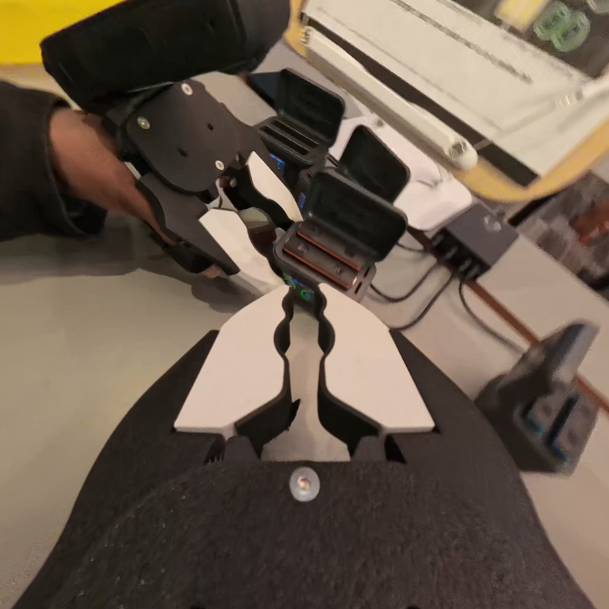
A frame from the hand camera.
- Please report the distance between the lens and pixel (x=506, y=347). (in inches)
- 10.3 inches
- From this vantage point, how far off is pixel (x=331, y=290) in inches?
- 4.7 inches
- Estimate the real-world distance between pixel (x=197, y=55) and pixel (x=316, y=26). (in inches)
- 10.0 inches
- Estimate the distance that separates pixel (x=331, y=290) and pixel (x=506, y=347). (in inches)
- 9.7 inches
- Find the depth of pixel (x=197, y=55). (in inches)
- 3.8 inches
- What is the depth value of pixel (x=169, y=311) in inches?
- 7.7 inches
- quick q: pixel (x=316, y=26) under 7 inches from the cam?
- No
